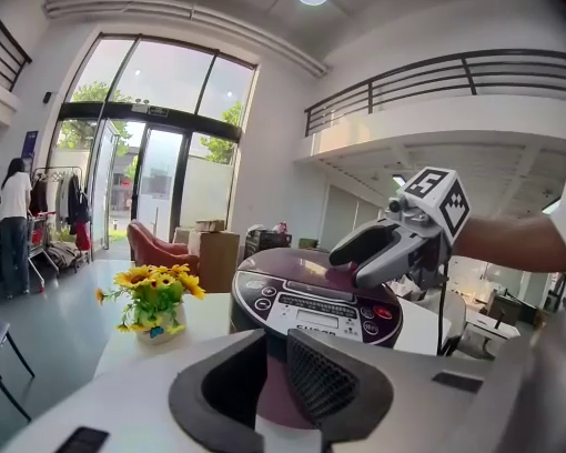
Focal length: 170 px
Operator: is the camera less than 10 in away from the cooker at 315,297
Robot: Yep.
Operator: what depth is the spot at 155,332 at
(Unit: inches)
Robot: Somewhere near 9.6 in.
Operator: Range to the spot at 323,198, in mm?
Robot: Looks like 4296 mm.
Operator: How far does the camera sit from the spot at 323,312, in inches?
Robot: Somewhere near 6.0 in.
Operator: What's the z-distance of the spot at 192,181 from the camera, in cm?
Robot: It's roughly 280.5 cm from the lens.
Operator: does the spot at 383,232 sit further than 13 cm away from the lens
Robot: Yep.
